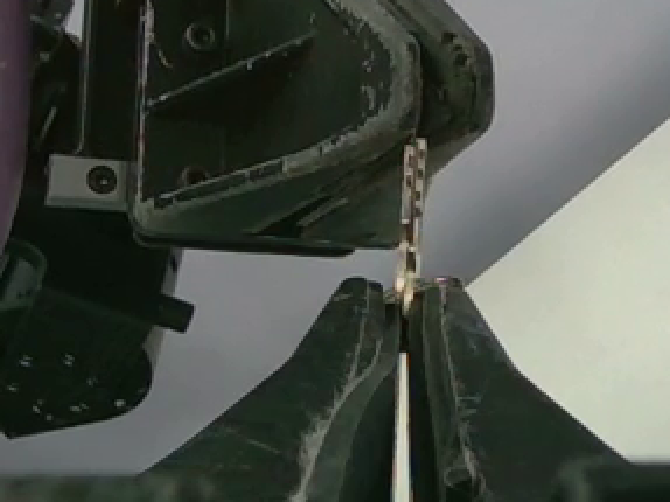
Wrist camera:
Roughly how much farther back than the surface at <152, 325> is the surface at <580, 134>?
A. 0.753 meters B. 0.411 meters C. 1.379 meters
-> B. 0.411 meters
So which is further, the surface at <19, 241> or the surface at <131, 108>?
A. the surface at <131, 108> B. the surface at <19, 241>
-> B. the surface at <19, 241>
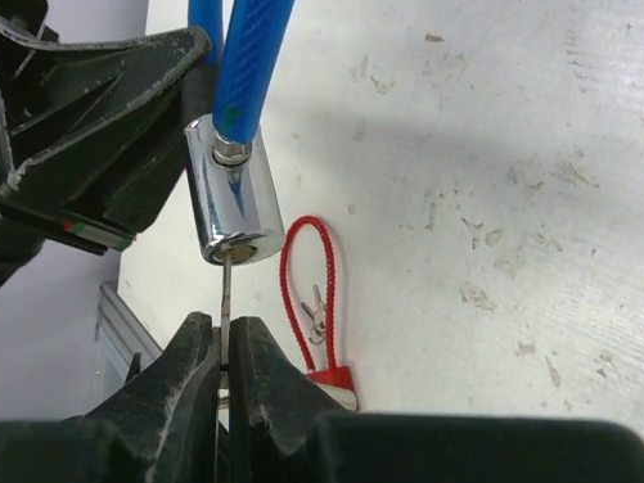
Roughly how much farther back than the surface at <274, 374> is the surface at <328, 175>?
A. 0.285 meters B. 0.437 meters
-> A. 0.285 meters
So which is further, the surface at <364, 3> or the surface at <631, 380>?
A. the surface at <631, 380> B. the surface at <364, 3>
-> B. the surface at <364, 3>
